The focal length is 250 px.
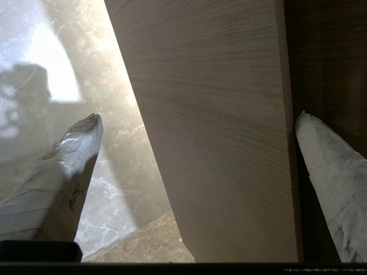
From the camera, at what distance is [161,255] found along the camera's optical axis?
665 mm

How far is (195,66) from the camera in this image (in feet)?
0.573

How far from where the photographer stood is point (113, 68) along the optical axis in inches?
25.29

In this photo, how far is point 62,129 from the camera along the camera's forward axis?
61.0cm

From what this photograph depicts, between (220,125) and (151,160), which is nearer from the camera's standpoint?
(220,125)

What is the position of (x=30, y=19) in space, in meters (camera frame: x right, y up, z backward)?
(-0.341, 0.264, -0.538)

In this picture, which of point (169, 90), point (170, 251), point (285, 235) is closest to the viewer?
point (285, 235)

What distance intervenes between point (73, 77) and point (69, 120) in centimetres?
10.7

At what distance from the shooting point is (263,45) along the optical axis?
11.8 centimetres

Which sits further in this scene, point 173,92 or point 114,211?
point 114,211

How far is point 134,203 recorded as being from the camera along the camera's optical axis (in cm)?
75.1

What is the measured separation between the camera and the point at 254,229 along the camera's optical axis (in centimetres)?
19.9

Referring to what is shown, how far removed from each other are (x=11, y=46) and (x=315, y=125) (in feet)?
2.084

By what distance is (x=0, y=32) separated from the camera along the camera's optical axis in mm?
516

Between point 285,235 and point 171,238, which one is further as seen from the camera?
point 171,238

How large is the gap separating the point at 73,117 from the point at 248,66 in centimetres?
57.9

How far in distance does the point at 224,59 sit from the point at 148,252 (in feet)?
2.166

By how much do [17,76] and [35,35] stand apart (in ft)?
0.333

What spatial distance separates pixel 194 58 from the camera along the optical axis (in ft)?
0.565

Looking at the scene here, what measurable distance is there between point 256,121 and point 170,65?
0.316 feet

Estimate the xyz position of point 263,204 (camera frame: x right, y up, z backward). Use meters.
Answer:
(0.055, -0.046, -0.172)

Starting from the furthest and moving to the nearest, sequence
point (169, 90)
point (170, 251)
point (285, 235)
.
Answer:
1. point (170, 251)
2. point (169, 90)
3. point (285, 235)

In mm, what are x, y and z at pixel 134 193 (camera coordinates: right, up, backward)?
(-149, -169, -743)
